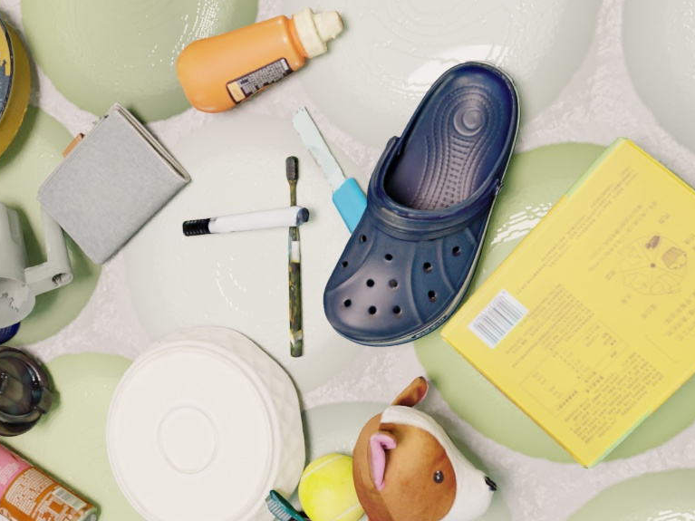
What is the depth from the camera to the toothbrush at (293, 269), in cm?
75.9
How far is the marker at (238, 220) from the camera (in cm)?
76.0
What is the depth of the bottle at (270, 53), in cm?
72.9
